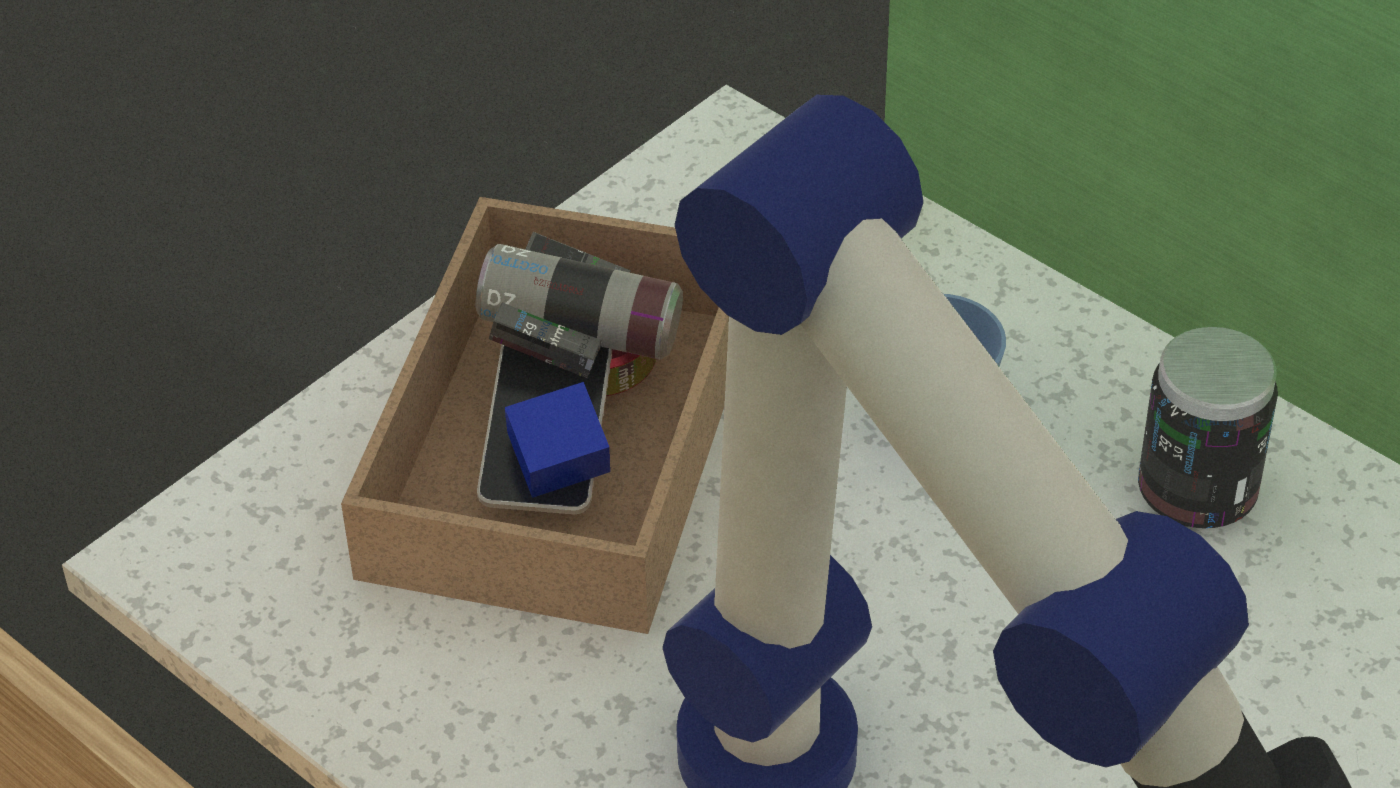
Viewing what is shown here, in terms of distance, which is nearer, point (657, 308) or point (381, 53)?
point (657, 308)

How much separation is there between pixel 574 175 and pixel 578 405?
169.9cm

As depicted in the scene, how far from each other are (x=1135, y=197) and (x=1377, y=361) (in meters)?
0.237

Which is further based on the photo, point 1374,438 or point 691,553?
point 1374,438

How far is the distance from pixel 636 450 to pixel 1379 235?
1.986ft

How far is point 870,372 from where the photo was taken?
52.49 inches

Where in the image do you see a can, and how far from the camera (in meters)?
[583, 299], 1.861 meters

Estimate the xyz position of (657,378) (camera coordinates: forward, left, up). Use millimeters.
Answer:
(1940, 30, 11)

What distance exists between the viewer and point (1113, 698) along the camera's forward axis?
4.194 ft

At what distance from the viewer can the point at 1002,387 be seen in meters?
1.332

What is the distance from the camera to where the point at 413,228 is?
11.254 ft

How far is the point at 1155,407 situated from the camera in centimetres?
179.2

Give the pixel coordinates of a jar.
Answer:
(1208,427)

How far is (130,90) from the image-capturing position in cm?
362.4

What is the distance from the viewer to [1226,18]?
2066 millimetres

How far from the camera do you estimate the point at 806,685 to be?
160.1 cm

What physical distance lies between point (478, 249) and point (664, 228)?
0.436 ft

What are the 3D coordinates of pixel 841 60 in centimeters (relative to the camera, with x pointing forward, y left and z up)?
(364.6, -18.6, 43.8)

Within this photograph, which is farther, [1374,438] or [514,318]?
[1374,438]
